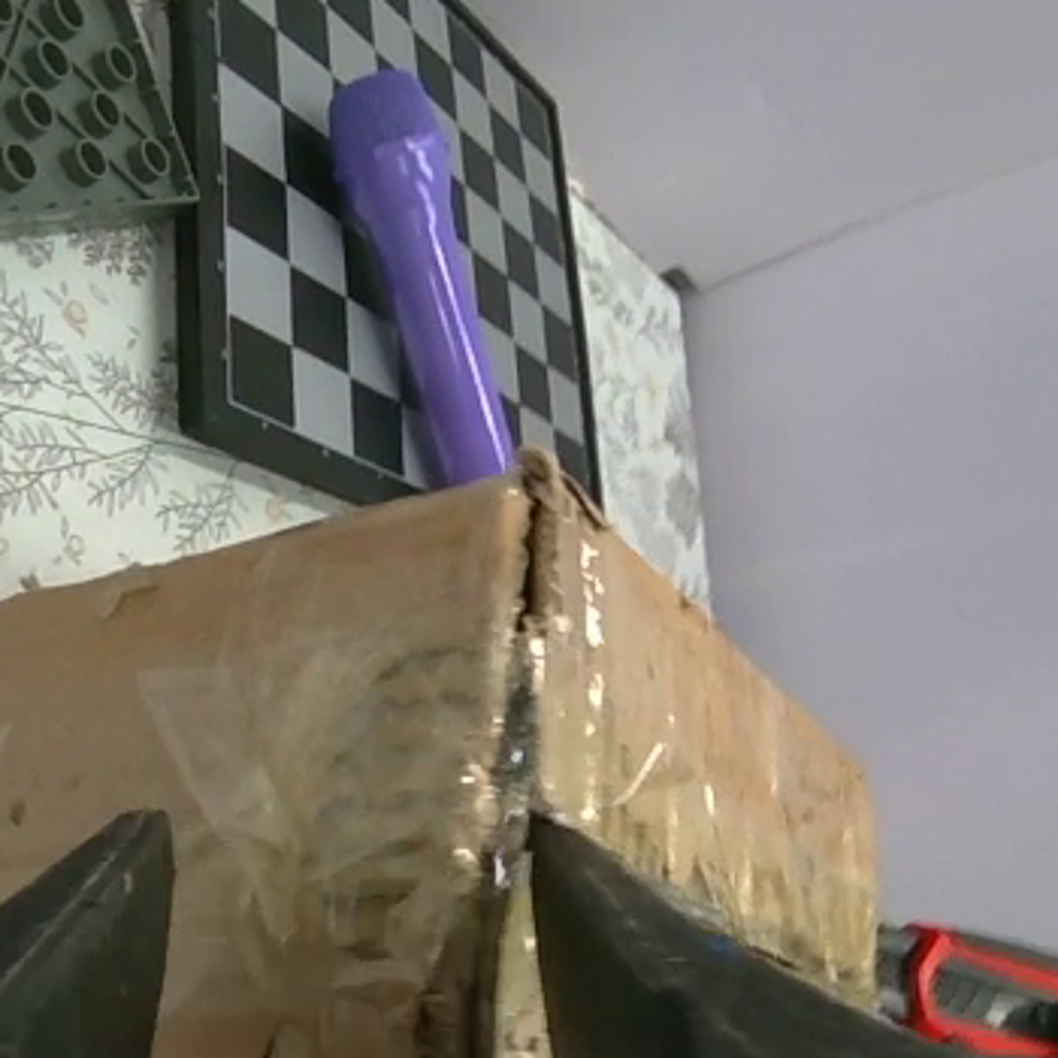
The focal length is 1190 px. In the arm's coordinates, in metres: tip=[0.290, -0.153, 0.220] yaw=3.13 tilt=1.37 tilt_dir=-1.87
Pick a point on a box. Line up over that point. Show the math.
Box: pixel (346, 699)
Where the gripper would land: (349, 846)
Error right in the picture ≈ -0.001 m
Error up in the picture ≈ 0.020 m
Picture right, in the arm's axes = (cos(yaw), sin(yaw)) = (cos(3.13), sin(3.13)) = (-1.000, 0.012)
Picture up, in the arm's axes = (-sin(yaw), cos(yaw)) = (-0.012, -1.000)
Move = error right × picture right + error up × picture up = -0.001 × (-1.000, 0.012) + 0.020 × (-0.012, -1.000) = (0.001, -0.020) m
Target = tip + move = (0.290, -0.153) + (0.001, -0.020) = (0.291, -0.173) m
Length of the move = √(0.001² + (-0.020)²) = 0.02002 m
Lined up to begin with (within 0.02 m)? 0.02002 ≥ 0.02, so no
